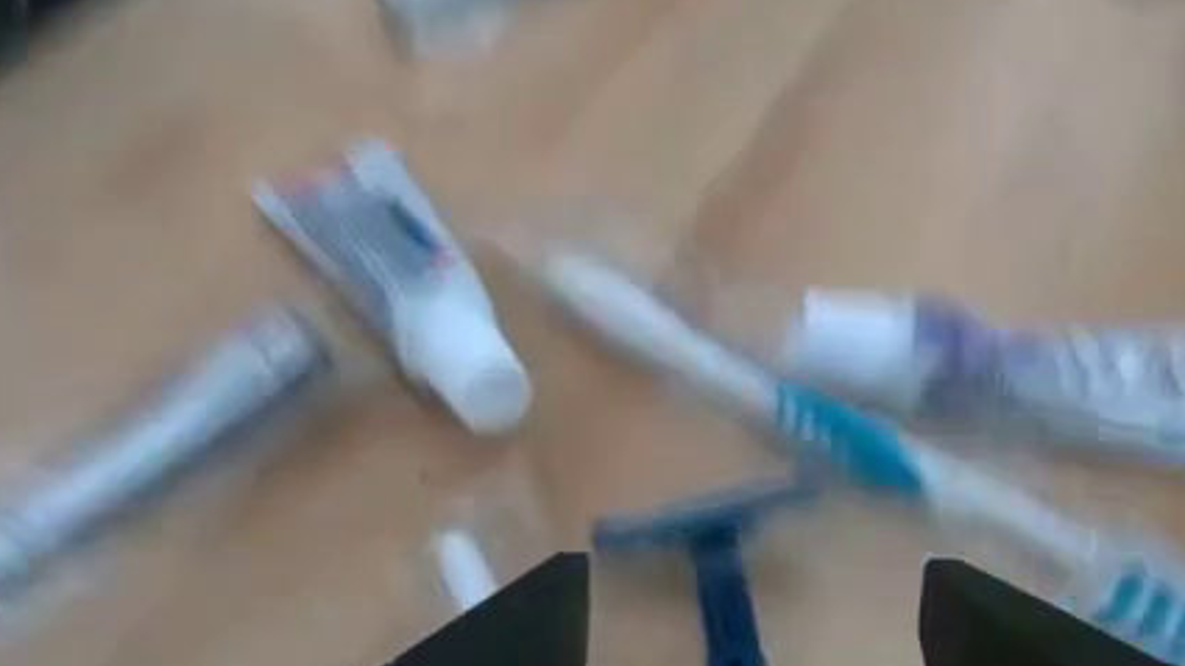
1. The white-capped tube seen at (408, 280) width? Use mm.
24 millimetres
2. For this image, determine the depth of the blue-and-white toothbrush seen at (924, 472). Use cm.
17.2 centimetres
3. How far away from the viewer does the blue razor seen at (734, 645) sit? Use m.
0.157 metres
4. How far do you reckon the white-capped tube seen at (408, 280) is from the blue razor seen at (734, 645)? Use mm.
93 millimetres
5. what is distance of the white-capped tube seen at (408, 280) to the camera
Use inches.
7.0 inches
